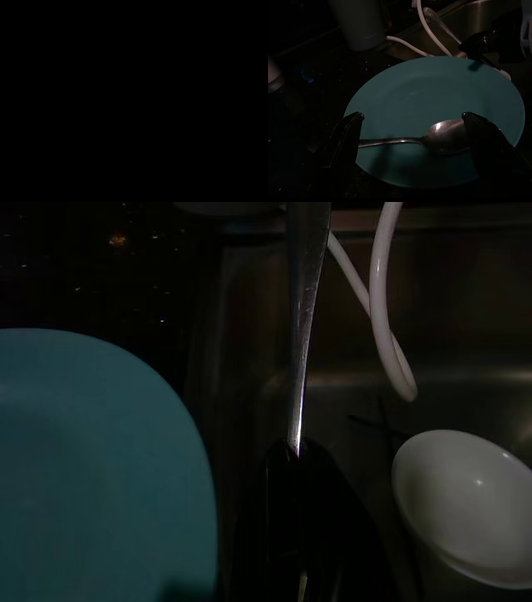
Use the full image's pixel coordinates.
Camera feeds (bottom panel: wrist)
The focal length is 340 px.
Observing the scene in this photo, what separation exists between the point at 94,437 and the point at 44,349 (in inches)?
2.07

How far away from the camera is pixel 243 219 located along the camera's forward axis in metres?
0.286

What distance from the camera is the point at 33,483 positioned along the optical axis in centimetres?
12.9

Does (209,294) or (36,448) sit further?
(209,294)

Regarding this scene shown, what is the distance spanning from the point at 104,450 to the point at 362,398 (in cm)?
33.8

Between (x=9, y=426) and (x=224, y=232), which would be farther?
(x=224, y=232)

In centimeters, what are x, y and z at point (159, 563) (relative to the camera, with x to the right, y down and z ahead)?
(-3.4, 5.4, 10.8)

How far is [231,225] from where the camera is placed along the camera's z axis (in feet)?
0.928

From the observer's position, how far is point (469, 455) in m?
0.348

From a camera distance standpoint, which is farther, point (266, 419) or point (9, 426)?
point (266, 419)

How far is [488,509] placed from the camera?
33.2cm

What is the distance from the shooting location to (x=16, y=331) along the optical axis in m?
0.157

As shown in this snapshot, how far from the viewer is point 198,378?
192 millimetres

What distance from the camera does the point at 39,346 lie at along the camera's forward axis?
0.504 feet

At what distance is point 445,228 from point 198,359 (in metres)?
0.253

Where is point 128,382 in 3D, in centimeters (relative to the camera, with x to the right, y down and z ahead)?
(-5.8, -0.6, 14.2)

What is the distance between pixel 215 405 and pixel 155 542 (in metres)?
0.101
